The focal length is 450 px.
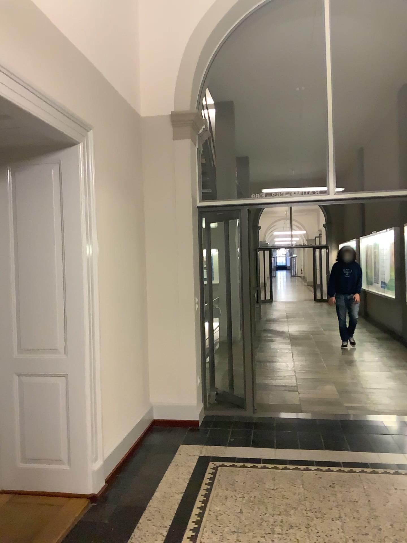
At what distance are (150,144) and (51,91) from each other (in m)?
1.93

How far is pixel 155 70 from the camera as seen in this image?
14.4ft

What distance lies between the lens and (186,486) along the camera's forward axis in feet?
10.3

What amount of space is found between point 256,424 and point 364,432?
97 centimetres

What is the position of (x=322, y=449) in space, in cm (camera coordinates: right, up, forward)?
(97, -149, 366)

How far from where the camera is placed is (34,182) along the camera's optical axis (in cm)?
302

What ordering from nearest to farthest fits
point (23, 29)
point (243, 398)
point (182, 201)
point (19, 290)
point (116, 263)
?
point (23, 29)
point (19, 290)
point (116, 263)
point (182, 201)
point (243, 398)

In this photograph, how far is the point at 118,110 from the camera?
3803 mm

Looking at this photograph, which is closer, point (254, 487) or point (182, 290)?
point (254, 487)

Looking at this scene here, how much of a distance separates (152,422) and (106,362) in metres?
1.38

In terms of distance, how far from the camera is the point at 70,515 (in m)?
2.78

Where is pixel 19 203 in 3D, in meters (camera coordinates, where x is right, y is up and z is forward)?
(-1.24, 0.42, 3.04)

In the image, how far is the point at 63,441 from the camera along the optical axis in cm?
300

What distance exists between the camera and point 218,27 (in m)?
4.31

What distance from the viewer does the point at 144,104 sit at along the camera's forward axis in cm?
443

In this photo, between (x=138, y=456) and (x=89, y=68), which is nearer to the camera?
(x=89, y=68)

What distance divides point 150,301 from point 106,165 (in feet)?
4.99

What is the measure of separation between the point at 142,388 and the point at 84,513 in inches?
61.9

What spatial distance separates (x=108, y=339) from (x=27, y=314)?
616 mm

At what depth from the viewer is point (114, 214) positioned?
3.57 metres

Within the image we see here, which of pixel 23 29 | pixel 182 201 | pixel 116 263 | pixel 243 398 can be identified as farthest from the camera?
pixel 243 398

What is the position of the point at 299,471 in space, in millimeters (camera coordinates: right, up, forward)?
(708, -1509, 3318)
